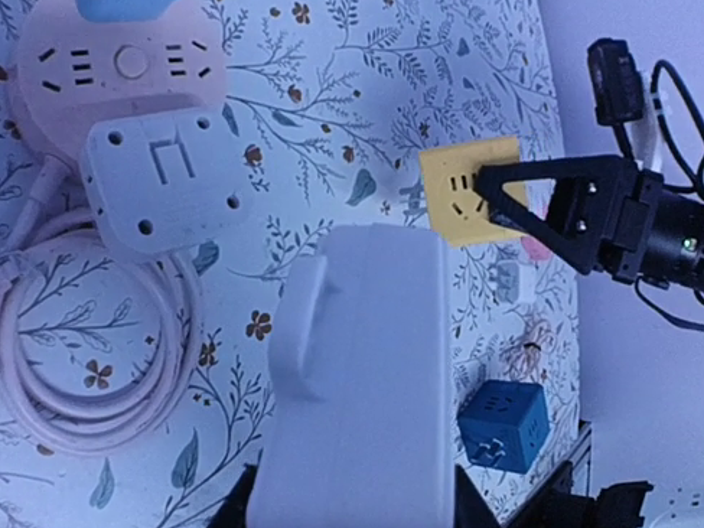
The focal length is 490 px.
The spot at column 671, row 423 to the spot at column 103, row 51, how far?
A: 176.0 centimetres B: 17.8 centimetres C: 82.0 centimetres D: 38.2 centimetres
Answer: C
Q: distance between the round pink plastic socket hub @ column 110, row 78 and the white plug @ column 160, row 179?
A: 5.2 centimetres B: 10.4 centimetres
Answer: A
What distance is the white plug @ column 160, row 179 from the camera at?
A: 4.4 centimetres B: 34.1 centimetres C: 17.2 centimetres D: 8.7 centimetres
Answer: C
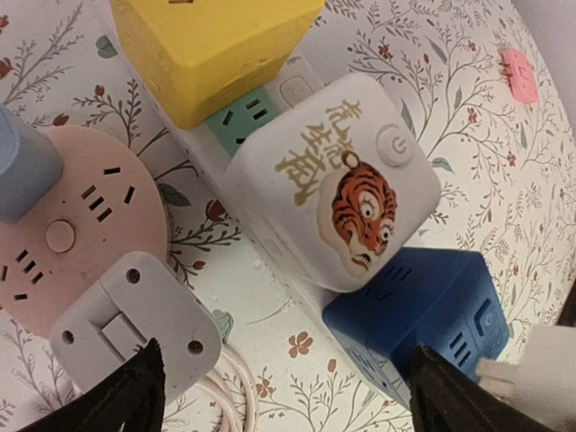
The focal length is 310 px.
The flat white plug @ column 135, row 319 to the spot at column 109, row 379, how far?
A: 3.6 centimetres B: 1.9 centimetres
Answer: A
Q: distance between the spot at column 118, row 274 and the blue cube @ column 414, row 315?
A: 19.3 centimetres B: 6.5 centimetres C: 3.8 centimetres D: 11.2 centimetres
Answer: D
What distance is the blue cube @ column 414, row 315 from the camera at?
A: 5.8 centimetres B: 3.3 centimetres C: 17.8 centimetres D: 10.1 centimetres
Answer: D
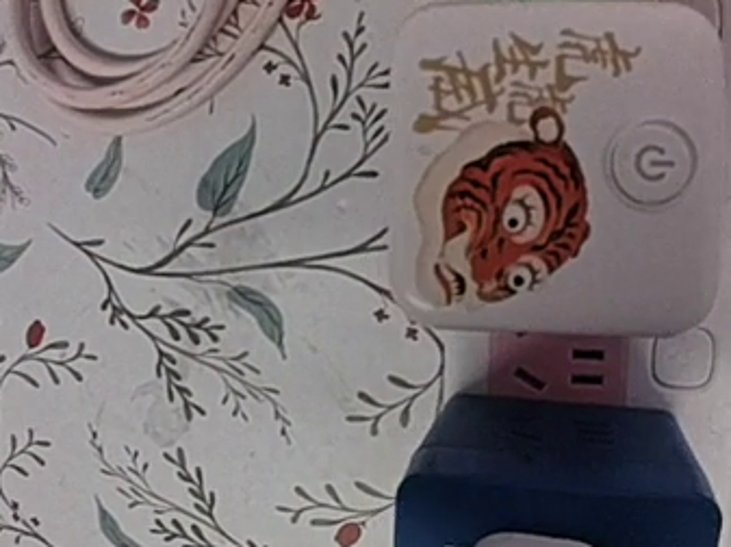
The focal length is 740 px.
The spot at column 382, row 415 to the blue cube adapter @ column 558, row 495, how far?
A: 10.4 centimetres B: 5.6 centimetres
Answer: A
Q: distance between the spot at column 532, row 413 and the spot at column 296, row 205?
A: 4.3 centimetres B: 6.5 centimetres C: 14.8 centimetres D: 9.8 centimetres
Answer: D
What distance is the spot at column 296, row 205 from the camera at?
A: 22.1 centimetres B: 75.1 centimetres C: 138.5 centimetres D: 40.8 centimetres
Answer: A
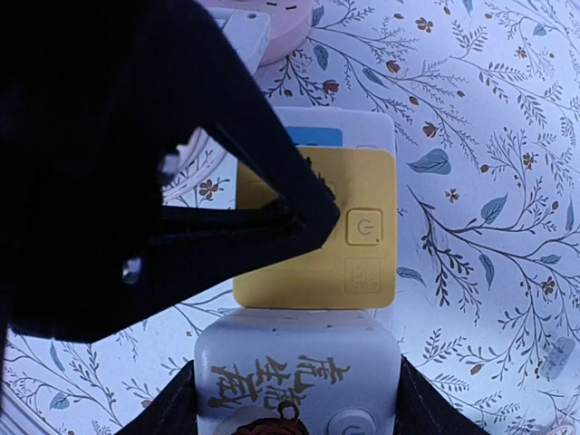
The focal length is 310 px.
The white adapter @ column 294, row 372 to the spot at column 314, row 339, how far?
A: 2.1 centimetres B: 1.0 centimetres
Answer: B
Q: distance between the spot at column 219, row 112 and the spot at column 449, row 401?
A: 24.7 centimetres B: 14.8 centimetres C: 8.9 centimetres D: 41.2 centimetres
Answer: A
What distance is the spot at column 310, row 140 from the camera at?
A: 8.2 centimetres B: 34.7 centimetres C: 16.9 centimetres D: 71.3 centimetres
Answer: C
